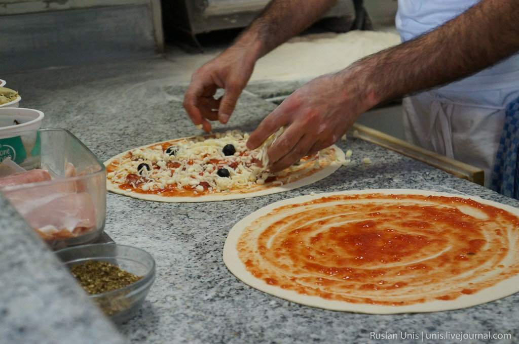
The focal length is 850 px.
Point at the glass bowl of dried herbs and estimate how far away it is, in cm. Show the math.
Position in the image: (112, 276)
Edges: (62, 249), (145, 296)
Size in pixels = sqrt((145 - 62)**2 + (296 - 249)**2) = 95 px
Actual size ~ 9.8 cm
Distance from the camera = focal length * actual size / size in pixels = 850 * 9.8 / 95 = 87.7 cm
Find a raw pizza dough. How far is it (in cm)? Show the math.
Position in the image: (199, 168)
Edges: (106, 172), (343, 162)
Size in pixels = sqrt((343 - 106)**2 + (172 - 162)**2) = 237 px
Actual size ~ 34.2 cm
Distance from the camera = focal length * actual size / size in pixels = 850 * 34.2 / 237 = 122.7 cm
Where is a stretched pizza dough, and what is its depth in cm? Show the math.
Position in the image: (235, 191)
Edges: (106, 187), (341, 165)
Size in pixels = sqrt((341 - 106)**2 + (187 - 165)**2) = 236 px
Actual size ~ 32.6 cm
Distance from the camera = focal length * actual size / size in pixels = 850 * 32.6 / 236 = 117.4 cm
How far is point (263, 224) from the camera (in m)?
1.057
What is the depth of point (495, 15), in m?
1.075
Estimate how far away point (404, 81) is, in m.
1.145
